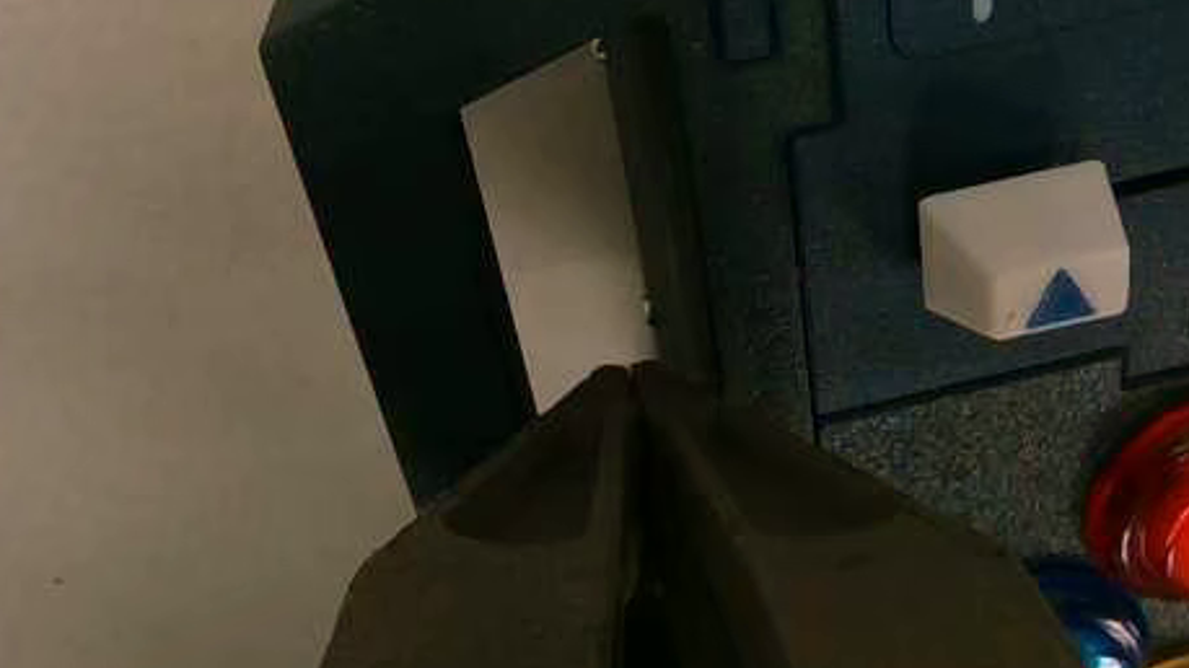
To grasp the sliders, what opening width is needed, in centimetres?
1.9 cm
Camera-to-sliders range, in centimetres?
10.6 cm
